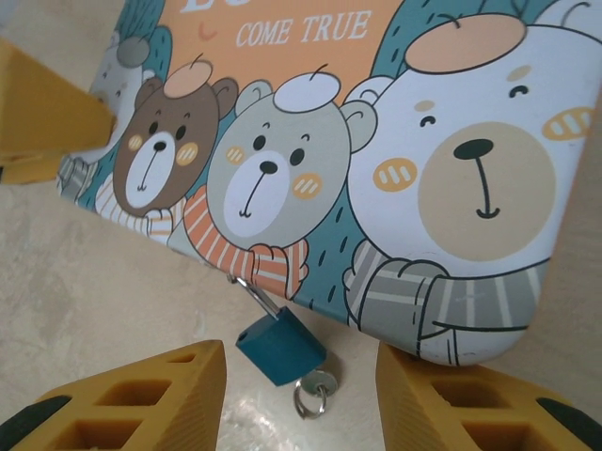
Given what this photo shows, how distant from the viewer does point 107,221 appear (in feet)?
0.833

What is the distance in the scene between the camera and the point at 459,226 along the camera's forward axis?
65mm

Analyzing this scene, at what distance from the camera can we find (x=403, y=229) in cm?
7.0

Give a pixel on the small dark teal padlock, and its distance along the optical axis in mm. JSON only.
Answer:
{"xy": [280, 348], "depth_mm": 127}

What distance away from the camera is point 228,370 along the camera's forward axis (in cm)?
17.1

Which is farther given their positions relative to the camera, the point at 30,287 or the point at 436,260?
the point at 30,287

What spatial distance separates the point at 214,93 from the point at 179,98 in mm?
15

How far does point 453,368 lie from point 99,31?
399 mm

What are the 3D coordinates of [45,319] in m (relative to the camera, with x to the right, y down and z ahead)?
(-0.188, 0.070, 0.266)

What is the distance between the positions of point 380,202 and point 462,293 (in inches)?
0.89

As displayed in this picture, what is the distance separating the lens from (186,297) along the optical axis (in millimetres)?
196

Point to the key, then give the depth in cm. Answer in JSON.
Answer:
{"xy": [324, 380], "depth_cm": 14.6}

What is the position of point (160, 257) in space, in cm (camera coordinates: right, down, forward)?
(-8.4, 2.0, 21.5)

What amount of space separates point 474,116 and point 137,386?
0.273 ft

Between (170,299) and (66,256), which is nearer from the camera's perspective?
(170,299)

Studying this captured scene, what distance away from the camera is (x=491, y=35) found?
68 millimetres

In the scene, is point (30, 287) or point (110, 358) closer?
point (110, 358)

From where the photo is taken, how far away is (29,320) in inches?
10.93

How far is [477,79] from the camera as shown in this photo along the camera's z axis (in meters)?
0.068
